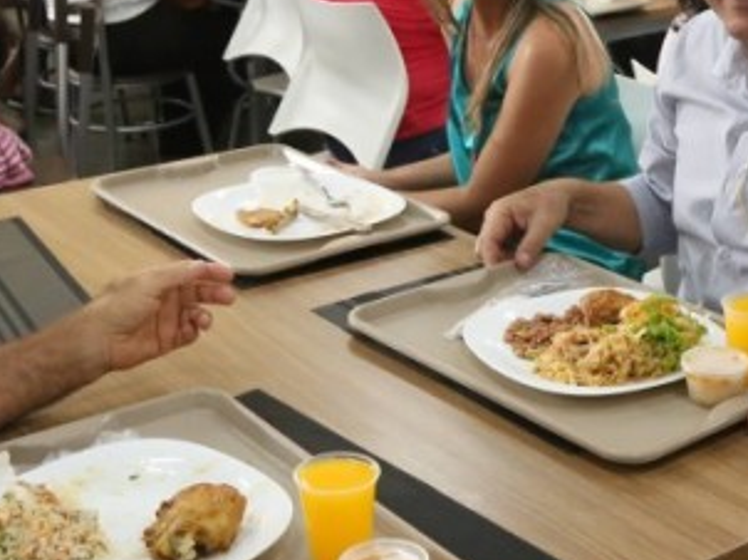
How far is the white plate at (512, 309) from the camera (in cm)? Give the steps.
Edges: (446, 334), (721, 334)
Actual span ≈ 31.6 cm
Span in pixels = 721 - 446 = 275 px
Focal length ≈ 1430 px
Distance = focal length × actual span / span in pixels = 1430 × 31.6 / 275 = 164.3 cm
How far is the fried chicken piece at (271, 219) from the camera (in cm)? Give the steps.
Edges: (236, 217), (299, 208)
Actual span ≈ 8.9 cm
Span in pixels = √((299 - 236)² + (217 - 208)²) = 64 px
Distance = focal length × actual span / span in pixels = 1430 × 8.9 / 64 = 198.9 cm
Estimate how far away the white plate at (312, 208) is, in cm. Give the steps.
Edges: (191, 203), (407, 203)
Actual span ≈ 31.4 cm
Span in pixels = 407 - 191 = 216 px
Distance = focal length × actual span / span in pixels = 1430 × 31.4 / 216 = 207.9 cm
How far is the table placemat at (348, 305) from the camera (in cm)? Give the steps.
Edges: (323, 318), (479, 269)
Actual span ≈ 20.6 cm
Span in pixels = √((479 - 323)² + (318 - 269)²) = 164 px
Distance = focal length × actual span / span in pixels = 1430 × 20.6 / 164 = 179.6 cm
